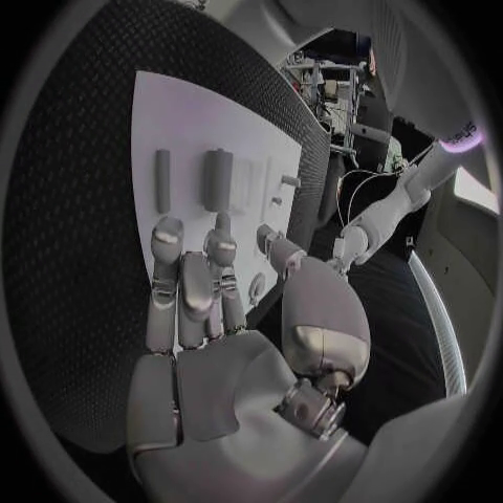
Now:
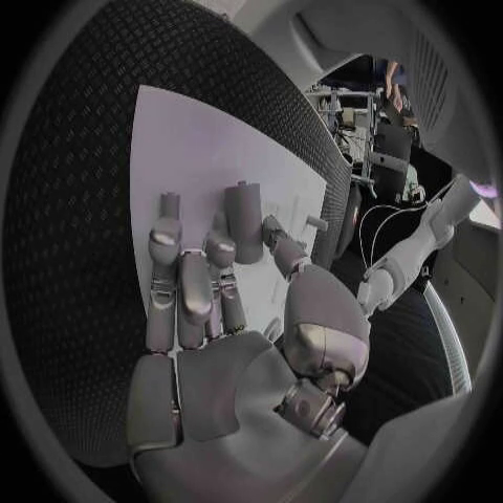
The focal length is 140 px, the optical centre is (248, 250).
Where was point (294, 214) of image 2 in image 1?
[269, 173]
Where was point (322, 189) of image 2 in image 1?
[298, 153]
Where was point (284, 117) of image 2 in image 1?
[259, 91]
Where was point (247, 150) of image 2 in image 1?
[228, 120]
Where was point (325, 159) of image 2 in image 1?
[301, 128]
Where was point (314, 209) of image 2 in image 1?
[290, 170]
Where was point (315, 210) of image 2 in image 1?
[291, 171]
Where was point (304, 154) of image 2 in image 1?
[281, 123]
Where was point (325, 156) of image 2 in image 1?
[301, 125]
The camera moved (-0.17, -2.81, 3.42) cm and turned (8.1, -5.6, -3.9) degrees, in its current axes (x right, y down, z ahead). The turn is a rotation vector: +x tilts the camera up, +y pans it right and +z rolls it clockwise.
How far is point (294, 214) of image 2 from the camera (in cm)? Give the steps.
Match in image 1: (269, 173)
Lens distortion: too large to triangulate
Depth: about 23.4 cm
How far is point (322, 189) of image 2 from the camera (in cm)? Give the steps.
Match in image 1: (298, 153)
Lens distortion: too large to triangulate
Depth: about 30.8 cm
